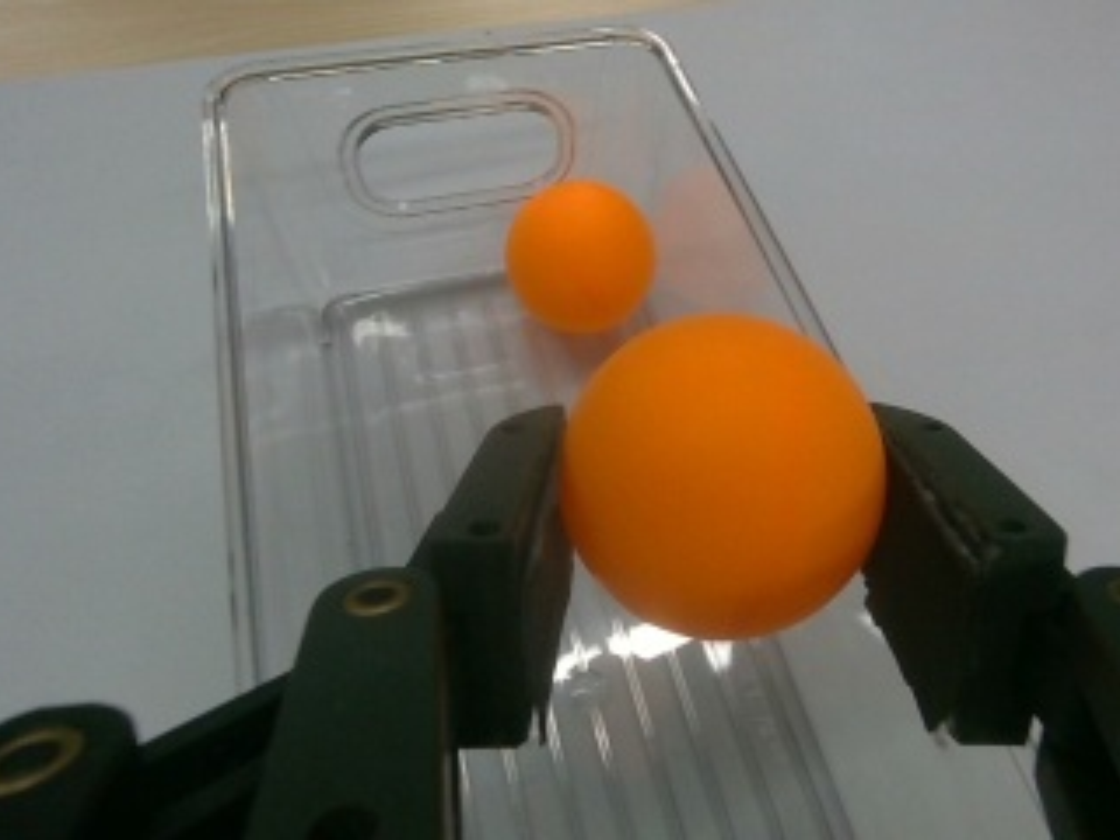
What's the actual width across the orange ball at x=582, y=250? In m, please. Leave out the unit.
0.037
